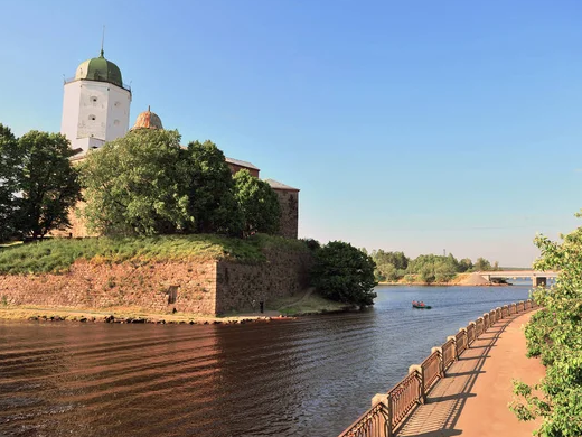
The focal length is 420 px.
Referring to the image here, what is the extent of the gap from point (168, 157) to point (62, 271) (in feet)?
45.8

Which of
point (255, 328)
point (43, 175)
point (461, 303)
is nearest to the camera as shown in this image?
point (255, 328)

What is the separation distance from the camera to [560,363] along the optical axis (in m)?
5.55

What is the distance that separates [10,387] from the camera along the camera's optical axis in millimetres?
13894

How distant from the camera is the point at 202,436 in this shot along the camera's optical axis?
32.8ft

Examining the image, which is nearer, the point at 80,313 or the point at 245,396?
the point at 245,396

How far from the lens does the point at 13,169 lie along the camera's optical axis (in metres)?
42.1

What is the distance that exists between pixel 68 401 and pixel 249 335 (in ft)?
47.6

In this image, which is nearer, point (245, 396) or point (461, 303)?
point (245, 396)

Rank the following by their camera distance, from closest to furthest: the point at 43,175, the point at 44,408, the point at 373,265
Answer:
the point at 44,408
the point at 43,175
the point at 373,265

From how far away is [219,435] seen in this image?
33.0 feet

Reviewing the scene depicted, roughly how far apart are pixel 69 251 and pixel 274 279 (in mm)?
19984

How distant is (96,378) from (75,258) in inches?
1051

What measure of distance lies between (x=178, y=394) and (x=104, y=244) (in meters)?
29.5

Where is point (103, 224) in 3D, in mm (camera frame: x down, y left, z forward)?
(602, 18013, 40516)

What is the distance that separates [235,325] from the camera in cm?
3153

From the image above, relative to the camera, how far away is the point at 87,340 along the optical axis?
23.1 meters

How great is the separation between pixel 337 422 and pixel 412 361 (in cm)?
957

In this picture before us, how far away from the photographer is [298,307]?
4353 centimetres

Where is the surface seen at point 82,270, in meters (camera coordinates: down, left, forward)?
(4.66, 18.65, 37.70)

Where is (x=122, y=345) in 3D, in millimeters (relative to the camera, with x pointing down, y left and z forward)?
(6567, 8695, 21735)

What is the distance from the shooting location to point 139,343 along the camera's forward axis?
22.5 meters

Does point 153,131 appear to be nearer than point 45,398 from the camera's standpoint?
No
